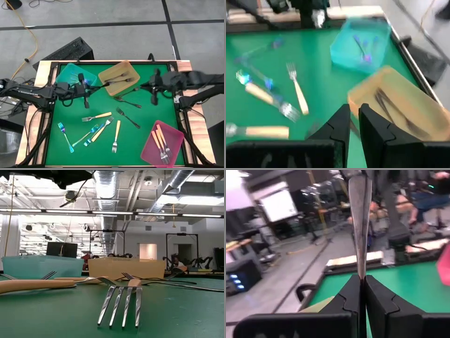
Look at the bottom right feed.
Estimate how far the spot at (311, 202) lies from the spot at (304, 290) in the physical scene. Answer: 399.2 cm.
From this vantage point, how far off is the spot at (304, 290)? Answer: 66.9 cm.
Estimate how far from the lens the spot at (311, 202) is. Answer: 429.0 cm.
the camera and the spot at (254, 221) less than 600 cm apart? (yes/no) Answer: Yes.
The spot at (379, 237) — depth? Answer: 291.9 cm.
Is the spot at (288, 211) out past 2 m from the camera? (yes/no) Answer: Yes.
